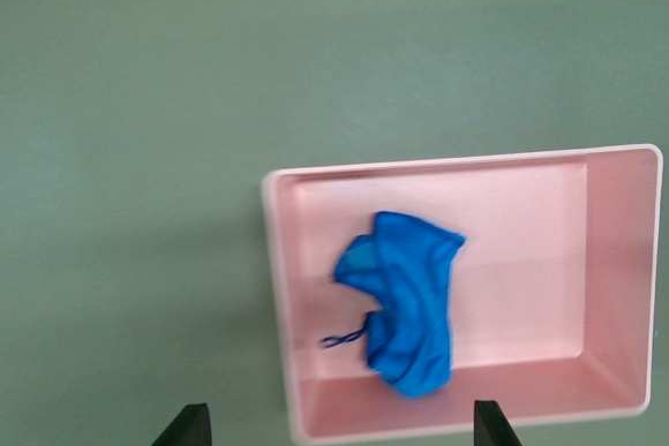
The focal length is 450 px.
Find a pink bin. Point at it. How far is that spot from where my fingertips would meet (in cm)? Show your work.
Where the fingertips would meet: at (342, 409), depth ≈ 16.4 cm
Pink bin: at (461, 412), depth ≈ 42.4 cm
Ahead = object depth - fingertip depth = 42.4 - 16.4 = 26.0 cm
Right of the fingertips ≈ 9.7 cm
Down from the fingertips ≈ 9.7 cm
Total distance = √(ahead² + right² + down²) = √(26.0² + 9.7² + 9.7²) = 29.4 cm
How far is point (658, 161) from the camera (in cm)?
36.0
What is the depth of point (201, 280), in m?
0.466
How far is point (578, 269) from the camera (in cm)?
47.8
